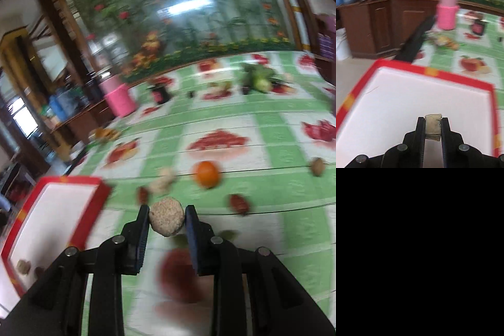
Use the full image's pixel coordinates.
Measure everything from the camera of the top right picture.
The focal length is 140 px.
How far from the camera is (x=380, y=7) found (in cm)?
122.8

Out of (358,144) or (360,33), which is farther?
(360,33)

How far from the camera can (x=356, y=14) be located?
1.224 metres

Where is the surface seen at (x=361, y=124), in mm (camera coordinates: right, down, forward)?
(-103, 69, 214)

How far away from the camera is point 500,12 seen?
1.026m

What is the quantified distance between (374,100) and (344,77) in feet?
4.692

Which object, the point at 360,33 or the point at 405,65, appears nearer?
the point at 405,65

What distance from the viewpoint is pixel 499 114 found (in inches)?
9.40

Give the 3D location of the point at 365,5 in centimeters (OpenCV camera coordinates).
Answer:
(-56.7, -78.6, 113.6)

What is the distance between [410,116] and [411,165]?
168mm

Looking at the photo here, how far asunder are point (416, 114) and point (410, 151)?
16.2 centimetres

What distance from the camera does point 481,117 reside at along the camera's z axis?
23.3cm

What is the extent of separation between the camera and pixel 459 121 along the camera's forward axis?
0.745 ft

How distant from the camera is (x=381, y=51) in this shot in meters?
1.601

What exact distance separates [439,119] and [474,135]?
0.123 m

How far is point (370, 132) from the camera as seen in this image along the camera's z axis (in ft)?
0.672
